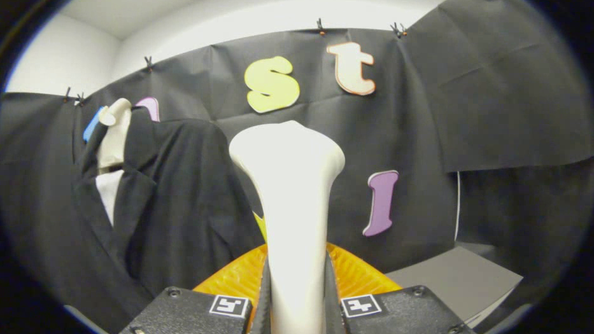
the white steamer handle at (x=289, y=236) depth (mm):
111
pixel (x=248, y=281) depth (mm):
88
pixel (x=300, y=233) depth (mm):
112
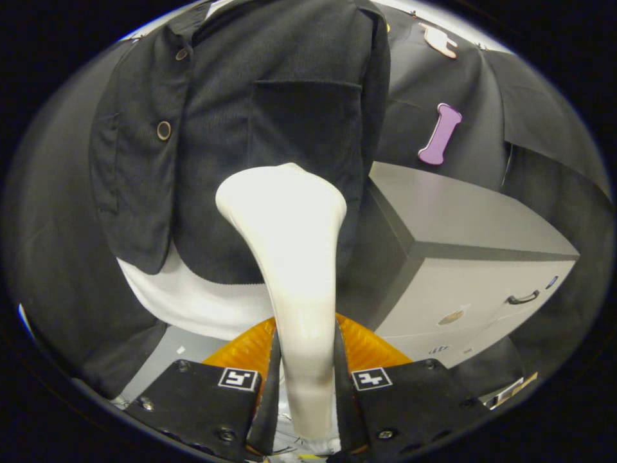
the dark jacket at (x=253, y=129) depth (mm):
157
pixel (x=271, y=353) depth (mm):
85
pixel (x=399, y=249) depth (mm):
153
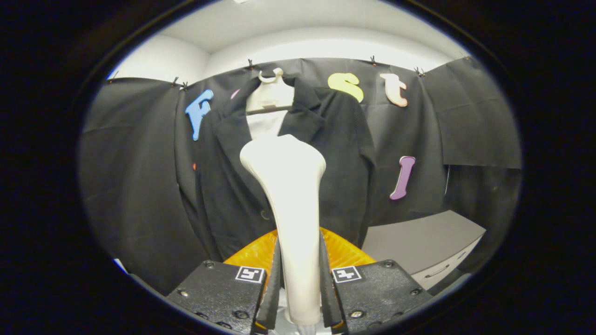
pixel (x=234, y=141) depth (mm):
284
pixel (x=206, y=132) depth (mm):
300
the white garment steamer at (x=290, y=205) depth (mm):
118
